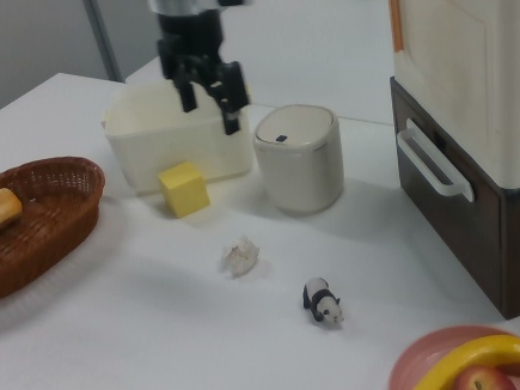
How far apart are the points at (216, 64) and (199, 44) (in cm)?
3.2
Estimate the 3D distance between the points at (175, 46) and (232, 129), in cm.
12.9
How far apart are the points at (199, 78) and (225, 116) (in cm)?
5.8
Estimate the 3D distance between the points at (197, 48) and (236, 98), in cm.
7.8
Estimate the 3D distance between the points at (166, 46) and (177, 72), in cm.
6.0
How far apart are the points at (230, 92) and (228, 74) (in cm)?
2.2
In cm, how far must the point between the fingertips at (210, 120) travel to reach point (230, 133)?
4.9
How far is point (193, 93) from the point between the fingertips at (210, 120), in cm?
5.0
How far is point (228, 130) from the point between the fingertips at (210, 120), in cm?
5.0
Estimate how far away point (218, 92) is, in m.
0.911
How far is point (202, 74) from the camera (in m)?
0.907
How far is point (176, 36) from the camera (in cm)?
86.8
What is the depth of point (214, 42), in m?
0.887
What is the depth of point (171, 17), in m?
0.871
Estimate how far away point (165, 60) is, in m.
0.961
